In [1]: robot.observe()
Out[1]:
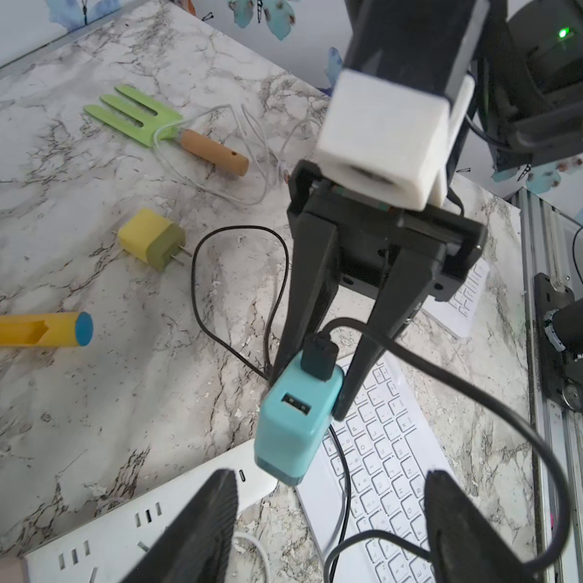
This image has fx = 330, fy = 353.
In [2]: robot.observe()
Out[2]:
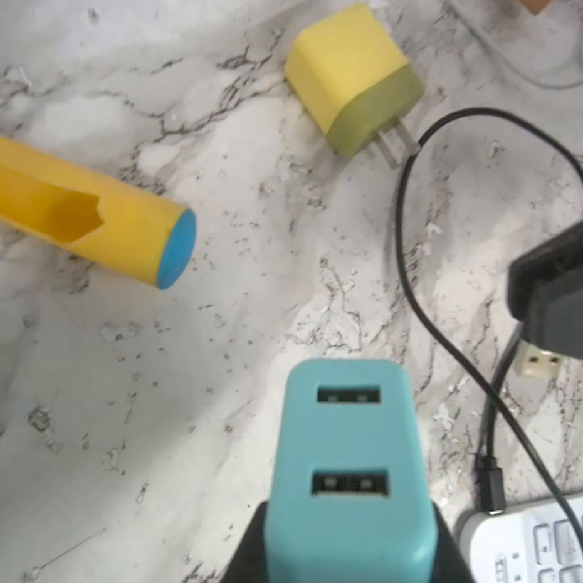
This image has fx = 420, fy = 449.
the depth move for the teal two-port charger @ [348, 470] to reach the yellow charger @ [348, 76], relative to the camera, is farther
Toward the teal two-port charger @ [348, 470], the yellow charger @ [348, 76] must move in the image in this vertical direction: down.
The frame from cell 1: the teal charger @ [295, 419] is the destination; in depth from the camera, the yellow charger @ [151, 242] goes closer
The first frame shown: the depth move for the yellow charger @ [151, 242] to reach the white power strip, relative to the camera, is closer
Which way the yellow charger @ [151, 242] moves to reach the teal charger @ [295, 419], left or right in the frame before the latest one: right.
